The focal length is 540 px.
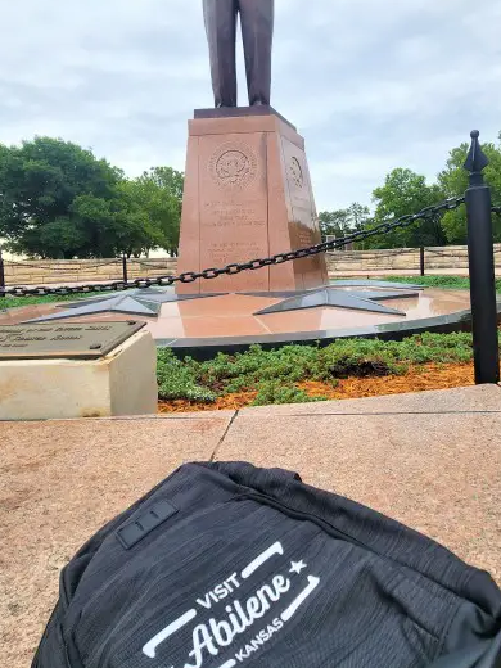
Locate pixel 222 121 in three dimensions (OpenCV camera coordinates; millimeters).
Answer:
(-443, -3471, 8561)

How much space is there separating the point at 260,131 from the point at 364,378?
19.2ft

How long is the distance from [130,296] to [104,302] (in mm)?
655

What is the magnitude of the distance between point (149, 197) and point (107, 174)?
887 centimetres

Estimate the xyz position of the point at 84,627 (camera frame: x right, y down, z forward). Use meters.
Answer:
(-0.25, 0.44, 0.87)

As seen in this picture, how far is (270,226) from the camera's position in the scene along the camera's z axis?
826 cm

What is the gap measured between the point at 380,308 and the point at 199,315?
213cm

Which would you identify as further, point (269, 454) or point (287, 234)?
point (287, 234)

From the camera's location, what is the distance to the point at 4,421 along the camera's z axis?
9.30 ft

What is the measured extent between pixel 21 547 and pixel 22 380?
1400mm

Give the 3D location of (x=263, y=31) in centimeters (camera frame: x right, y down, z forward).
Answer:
(23, -518, 881)

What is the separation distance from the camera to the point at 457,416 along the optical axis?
2423 mm

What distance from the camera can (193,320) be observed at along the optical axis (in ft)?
19.9

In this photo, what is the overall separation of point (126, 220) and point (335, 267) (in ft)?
71.1

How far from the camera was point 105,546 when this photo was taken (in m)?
1.01

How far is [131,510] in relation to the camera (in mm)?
1113

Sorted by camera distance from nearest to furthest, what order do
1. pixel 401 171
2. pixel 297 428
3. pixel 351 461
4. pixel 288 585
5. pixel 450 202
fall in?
pixel 288 585 < pixel 351 461 < pixel 297 428 < pixel 450 202 < pixel 401 171

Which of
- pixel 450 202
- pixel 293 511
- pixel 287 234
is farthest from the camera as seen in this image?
pixel 287 234

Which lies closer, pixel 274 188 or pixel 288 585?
pixel 288 585

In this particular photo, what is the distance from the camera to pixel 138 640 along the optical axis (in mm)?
800

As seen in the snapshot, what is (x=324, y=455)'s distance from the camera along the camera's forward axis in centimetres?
206

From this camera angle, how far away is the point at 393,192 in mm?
49524

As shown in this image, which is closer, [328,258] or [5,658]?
[5,658]
